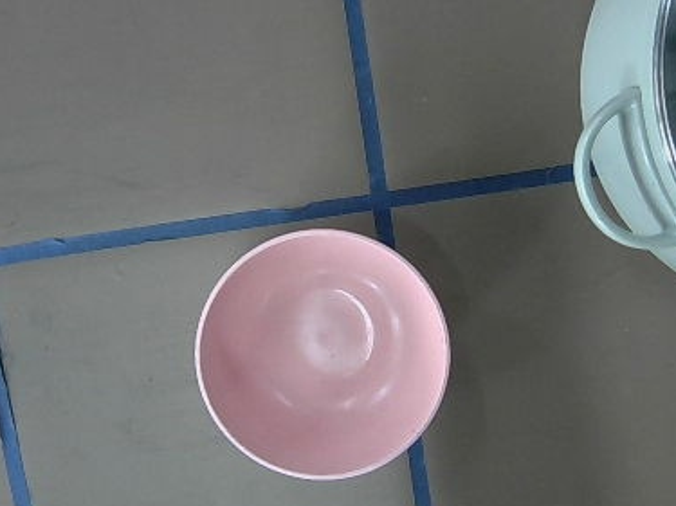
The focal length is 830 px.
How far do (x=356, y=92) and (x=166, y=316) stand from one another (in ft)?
0.563

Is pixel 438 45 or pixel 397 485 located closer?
pixel 438 45

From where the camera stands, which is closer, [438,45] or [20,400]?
[438,45]

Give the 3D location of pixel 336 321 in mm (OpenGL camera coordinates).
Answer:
(-1, -40, -485)

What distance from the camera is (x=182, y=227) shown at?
19.33 inches

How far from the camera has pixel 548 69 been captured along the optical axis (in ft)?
1.544

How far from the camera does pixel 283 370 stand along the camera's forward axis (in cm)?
48.6

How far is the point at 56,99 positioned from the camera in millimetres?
485

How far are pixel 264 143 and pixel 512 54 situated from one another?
0.496 feet

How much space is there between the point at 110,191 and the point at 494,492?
11.39 inches

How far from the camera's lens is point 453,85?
18.66 inches

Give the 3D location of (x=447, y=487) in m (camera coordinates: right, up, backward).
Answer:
(0.066, -0.141, -0.502)

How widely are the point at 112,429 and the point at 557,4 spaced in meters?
0.360

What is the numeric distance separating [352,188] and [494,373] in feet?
0.455

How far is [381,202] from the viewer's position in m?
0.484

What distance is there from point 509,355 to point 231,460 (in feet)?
0.582

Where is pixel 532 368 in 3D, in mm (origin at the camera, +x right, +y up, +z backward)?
(116, -68, -491)

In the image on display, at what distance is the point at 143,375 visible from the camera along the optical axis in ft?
1.648

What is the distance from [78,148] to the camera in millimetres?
488

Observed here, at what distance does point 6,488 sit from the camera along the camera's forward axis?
0.514 metres
